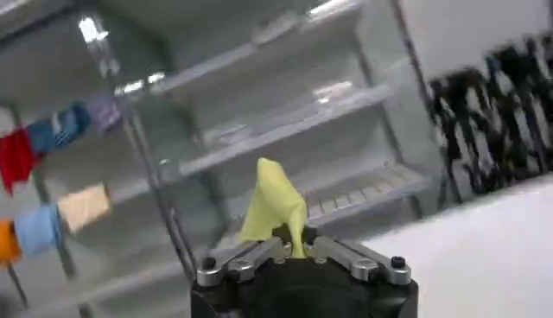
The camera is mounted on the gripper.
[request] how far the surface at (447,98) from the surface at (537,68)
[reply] around 17.8 inches
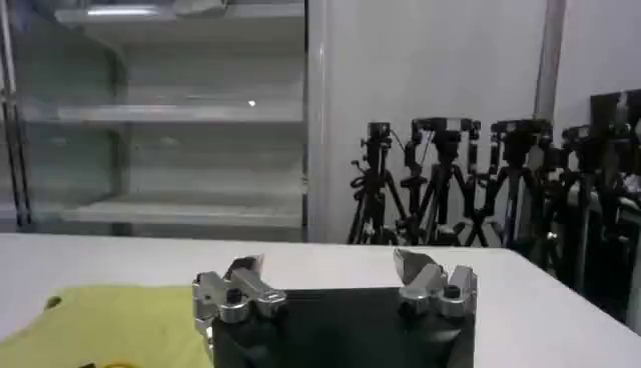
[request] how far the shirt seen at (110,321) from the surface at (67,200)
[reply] around 44.5 inches
